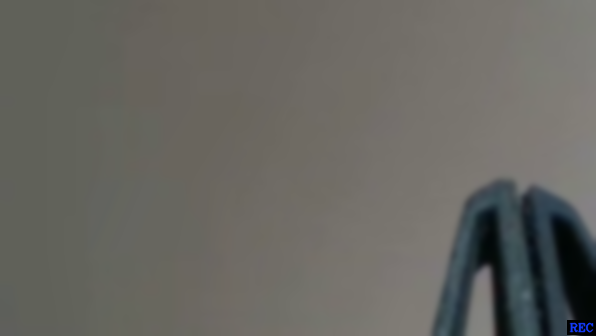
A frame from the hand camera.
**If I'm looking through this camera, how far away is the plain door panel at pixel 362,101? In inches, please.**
20.6 inches.

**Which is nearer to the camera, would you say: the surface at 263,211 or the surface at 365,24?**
The surface at 365,24.

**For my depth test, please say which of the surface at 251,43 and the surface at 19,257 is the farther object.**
The surface at 19,257.

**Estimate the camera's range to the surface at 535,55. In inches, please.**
18.9 inches.

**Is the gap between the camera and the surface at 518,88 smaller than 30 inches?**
Yes.

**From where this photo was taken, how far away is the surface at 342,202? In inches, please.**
22.6 inches.

